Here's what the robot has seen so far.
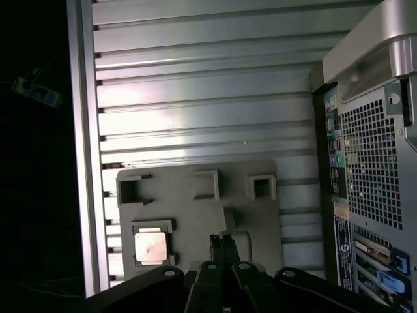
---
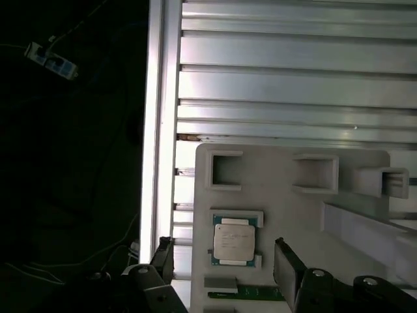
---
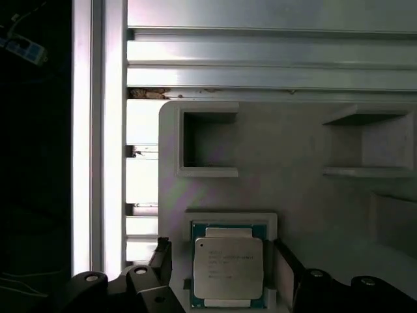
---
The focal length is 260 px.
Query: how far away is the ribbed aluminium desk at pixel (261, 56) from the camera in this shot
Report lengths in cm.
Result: 17.7 cm
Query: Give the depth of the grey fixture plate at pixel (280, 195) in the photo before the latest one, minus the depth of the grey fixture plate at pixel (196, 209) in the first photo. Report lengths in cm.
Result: -6.6 cm
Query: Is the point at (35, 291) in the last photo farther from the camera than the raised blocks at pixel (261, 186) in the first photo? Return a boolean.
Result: true
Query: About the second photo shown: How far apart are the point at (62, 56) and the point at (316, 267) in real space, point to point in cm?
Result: 127.9 cm
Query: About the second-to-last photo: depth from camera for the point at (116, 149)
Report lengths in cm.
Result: 112.8 cm
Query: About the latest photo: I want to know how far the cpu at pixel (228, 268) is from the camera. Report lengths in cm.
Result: 15.5 cm
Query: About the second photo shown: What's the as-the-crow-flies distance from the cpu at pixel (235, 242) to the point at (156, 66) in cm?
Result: 21.4 cm
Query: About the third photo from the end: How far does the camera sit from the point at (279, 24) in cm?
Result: 35.2 cm
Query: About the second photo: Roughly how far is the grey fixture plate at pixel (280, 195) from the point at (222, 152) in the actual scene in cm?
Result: 8.9 cm
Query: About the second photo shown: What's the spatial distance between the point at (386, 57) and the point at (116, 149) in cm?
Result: 103.3 cm
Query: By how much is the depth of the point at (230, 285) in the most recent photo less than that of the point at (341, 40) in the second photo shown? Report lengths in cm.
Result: 13.7 cm
